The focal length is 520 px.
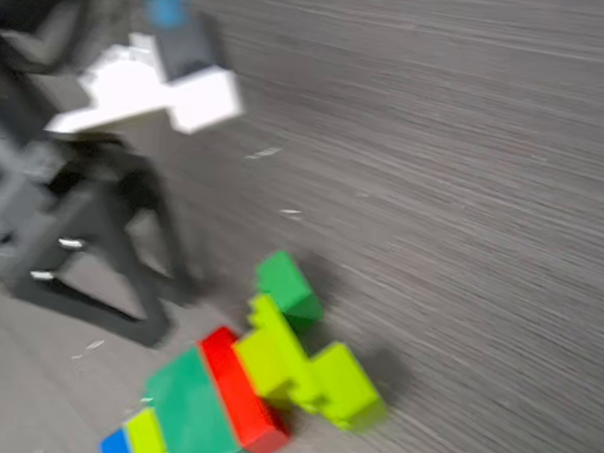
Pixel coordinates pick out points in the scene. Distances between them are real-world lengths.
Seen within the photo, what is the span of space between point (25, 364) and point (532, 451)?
336mm

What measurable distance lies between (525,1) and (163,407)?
1.041ft

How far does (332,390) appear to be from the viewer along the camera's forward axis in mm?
242

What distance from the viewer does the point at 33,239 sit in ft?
0.737

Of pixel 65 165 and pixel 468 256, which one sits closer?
pixel 65 165

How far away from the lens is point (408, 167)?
0.329 m

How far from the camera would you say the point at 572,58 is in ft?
1.073

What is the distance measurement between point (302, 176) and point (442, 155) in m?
0.088

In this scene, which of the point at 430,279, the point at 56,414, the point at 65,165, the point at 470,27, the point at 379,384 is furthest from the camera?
the point at 470,27

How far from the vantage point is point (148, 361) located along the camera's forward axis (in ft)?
1.065

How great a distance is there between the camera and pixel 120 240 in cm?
23.7

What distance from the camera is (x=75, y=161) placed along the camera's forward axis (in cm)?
24.1

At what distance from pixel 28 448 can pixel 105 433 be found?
0.068 m

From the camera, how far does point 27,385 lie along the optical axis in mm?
351

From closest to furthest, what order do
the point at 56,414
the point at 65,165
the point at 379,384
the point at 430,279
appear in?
the point at 65,165, the point at 379,384, the point at 430,279, the point at 56,414

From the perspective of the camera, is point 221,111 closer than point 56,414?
Yes

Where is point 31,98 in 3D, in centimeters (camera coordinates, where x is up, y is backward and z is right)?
(6.1, -26.2, -14.0)

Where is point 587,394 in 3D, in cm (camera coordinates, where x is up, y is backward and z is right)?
(-7.0, -23.6, 12.3)

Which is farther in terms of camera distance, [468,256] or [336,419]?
[468,256]

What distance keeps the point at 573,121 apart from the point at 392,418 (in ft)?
0.582

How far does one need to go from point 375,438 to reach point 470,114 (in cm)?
18.6

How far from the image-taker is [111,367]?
1.092 feet

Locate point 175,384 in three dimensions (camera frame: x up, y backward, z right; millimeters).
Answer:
(-82, -272, -71)
